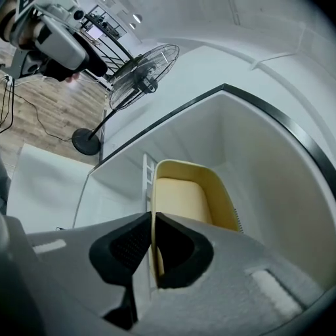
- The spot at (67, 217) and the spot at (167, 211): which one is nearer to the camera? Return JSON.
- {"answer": "spot at (167, 211)"}
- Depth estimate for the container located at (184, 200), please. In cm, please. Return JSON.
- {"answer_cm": 15.9}
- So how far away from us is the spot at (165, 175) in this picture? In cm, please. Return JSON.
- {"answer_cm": 16.0}
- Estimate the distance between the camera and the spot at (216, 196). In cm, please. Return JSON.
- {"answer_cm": 15.9}
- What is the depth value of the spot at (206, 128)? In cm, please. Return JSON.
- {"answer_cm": 19.2}
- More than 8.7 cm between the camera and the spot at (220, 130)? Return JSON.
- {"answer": true}
